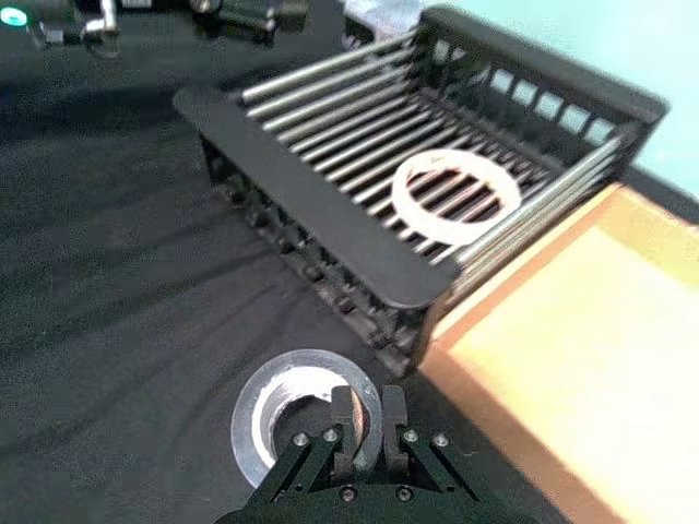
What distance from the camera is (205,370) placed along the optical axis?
0.818ft

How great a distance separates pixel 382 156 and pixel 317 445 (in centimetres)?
27.6

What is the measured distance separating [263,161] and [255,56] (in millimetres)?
335

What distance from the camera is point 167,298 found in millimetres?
280

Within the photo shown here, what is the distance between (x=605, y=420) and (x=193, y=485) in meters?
0.22

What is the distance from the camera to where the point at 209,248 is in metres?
0.31

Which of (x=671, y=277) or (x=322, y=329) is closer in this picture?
(x=322, y=329)

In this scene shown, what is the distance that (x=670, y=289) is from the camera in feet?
0.99

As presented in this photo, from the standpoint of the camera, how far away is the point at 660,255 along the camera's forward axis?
0.31 meters

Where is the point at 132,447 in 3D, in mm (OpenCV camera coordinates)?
(-114, 93, 221)

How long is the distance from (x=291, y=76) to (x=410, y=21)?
0.22m

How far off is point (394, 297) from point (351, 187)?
0.575 ft

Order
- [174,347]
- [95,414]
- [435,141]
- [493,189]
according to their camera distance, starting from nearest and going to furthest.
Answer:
[95,414] < [174,347] < [493,189] < [435,141]

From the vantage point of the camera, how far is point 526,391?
0.25m

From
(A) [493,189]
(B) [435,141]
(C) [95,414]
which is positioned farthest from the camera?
(B) [435,141]

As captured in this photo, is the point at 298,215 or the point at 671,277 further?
the point at 671,277

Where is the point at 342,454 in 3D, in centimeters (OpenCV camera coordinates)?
(-0.3, 6.5, 15.0)

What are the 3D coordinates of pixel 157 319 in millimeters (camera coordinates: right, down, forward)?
(-122, 32, 269)

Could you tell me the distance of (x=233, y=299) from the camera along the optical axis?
28.1 cm

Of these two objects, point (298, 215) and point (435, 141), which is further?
point (435, 141)

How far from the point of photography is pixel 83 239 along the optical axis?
0.31 m

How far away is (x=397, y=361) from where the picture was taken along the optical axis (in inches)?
9.86

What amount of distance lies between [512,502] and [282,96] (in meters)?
0.30
